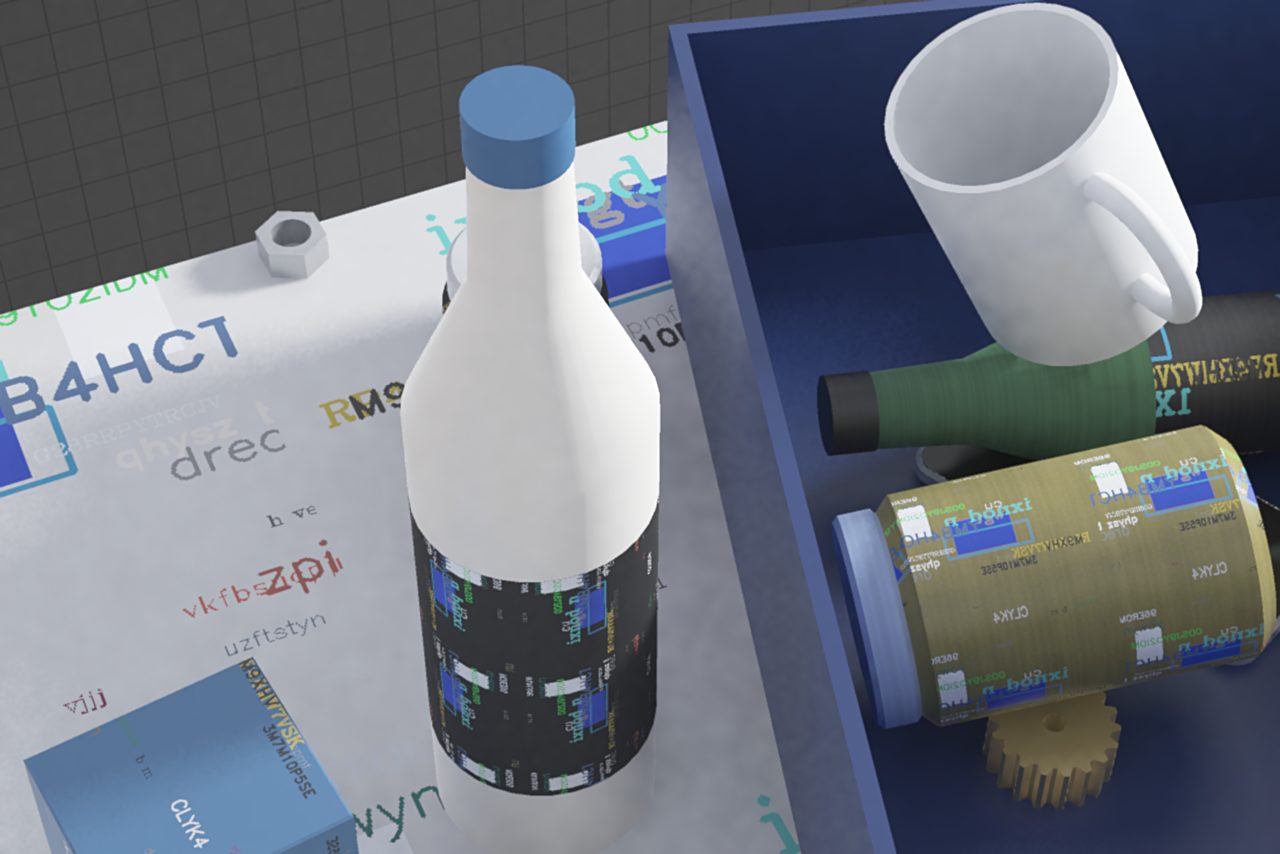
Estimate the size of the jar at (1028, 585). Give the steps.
Physical span ≈ 13.6 cm
Edges: (851, 625), (1264, 533)
Apparent span = sqrt((1264 - 851)^2 + (625 - 533)^2) = 423 px
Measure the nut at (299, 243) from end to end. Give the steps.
Physical span ≈ 2.8 cm
Edges: (258, 249), (327, 240)
Apparent span = sqrt((327 - 258)^2 + (249 - 240)^2) = 70 px
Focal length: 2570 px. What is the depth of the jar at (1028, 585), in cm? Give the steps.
Distance = focal length * physical span / apparent span = 2570 * 13.6 / 423 = 82.6 cm
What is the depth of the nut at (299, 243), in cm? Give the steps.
Distance = focal length * physical span / apparent span = 2570 * 2.8 / 70 = 102.8 cm
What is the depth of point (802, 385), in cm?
101.0
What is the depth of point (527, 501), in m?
0.727
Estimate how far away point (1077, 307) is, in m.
0.896
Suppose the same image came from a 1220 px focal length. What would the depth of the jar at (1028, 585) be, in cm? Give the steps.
Distance = focal length * physical span / apparent span = 1220 * 13.6 / 423 = 39.2 cm
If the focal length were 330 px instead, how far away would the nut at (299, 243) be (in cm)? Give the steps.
Distance = focal length * physical span / apparent span = 330 * 2.8 / 70 = 13.2 cm
